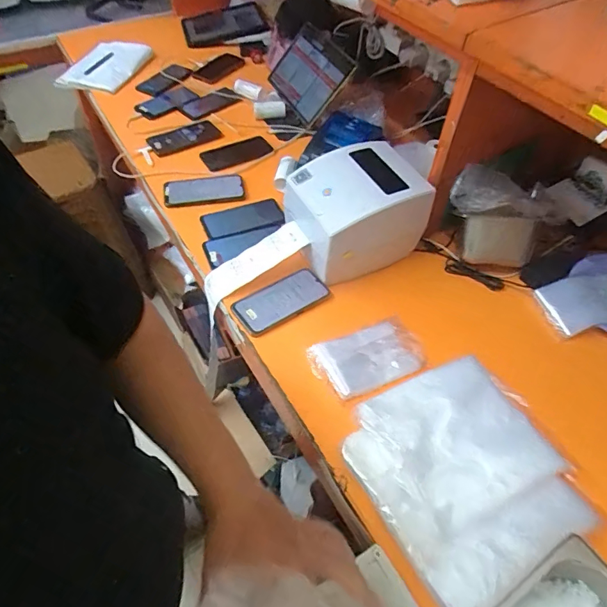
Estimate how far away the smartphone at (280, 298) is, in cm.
79.4
